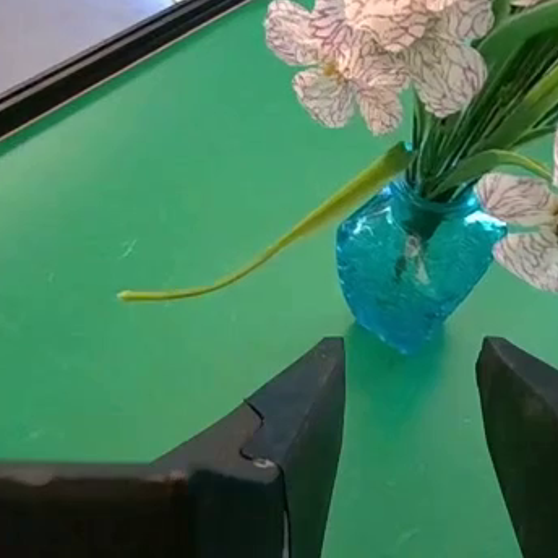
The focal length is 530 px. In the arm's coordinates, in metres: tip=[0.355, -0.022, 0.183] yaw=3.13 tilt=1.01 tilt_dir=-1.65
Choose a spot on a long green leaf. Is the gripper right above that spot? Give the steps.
Long green leaf: at (388, 166)
Where the gripper would land: (329, 546)
Error right in the picture ≈ 0.003 m
Error up in the picture ≈ 0.067 m
Picture right, in the arm's axes = (cos(yaw), sin(yaw)) = (cos(3.13), sin(3.13)) = (-1.000, 0.012)
Picture up, in the arm's axes = (-sin(yaw), cos(yaw)) = (-0.012, -1.000)
Move = error right * picture right + error up * picture up = 0.003 * (-1.000, 0.012) + 0.067 * (-0.012, -1.000) = (-0.004, -0.067) m
New position = tip + move = (0.355, -0.022) + (-0.004, -0.067) = (0.351, -0.089) m
Length of the move = sqrt((-0.004)^2 + (-0.067)^2) = 0.067 m
Lined up (within 0.02 m)? 0.067 >= 0.02, so no
